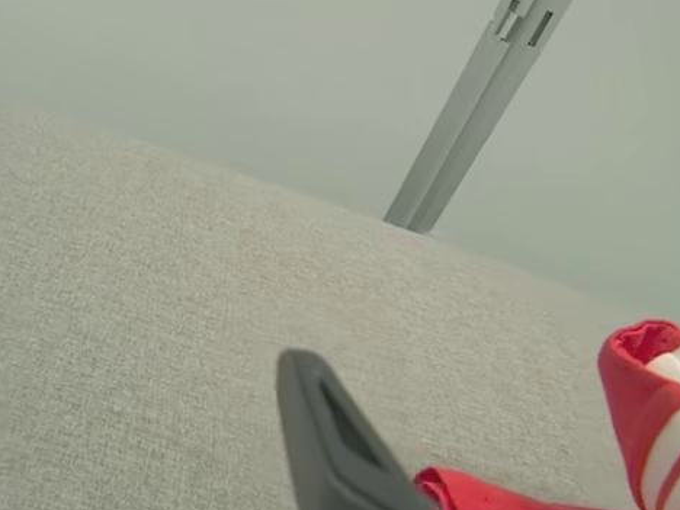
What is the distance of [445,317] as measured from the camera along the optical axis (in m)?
0.41

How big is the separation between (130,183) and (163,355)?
15.2 cm

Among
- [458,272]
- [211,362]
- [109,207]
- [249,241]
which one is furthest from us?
[458,272]

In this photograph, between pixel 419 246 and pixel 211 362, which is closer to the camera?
pixel 211 362

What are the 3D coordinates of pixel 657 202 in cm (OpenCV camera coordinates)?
(33.5, -5.3, 91.7)

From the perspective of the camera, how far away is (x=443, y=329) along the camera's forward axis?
397 mm

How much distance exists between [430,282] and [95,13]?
1.544 ft

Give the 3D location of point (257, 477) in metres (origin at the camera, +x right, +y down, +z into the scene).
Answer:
(-0.026, 0.078, 0.247)

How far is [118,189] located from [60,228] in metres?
0.07

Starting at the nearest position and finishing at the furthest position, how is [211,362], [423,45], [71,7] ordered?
[211,362]
[71,7]
[423,45]

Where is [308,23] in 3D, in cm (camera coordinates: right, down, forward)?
(-3.3, -22.9, 75.1)

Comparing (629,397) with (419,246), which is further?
(419,246)

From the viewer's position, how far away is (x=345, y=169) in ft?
2.73

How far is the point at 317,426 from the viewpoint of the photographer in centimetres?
8.9

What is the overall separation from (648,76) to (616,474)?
0.60 m

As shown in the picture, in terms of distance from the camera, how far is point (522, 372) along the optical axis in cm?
39.3

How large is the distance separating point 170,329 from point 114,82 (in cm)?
52.4

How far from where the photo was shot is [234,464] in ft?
0.81

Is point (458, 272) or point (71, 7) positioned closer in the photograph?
point (458, 272)

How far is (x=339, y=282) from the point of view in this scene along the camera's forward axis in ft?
1.30

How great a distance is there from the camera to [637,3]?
0.81 meters

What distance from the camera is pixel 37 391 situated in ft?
0.76

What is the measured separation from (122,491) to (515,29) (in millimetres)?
692
